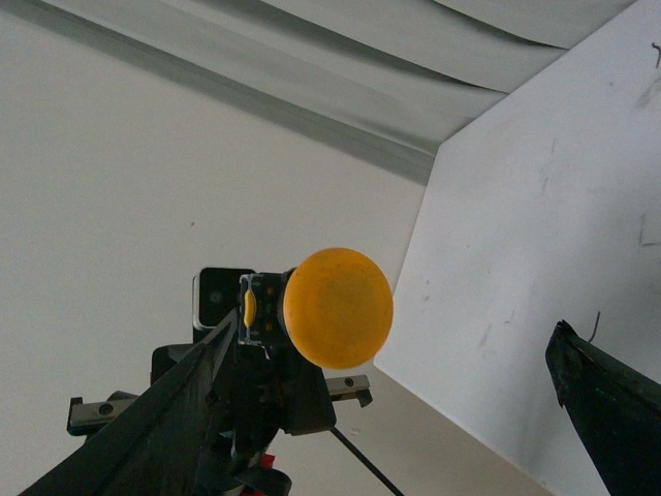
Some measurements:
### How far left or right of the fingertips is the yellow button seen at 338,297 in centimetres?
0.6 centimetres to the left

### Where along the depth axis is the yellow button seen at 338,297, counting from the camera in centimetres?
About 12.4 centimetres

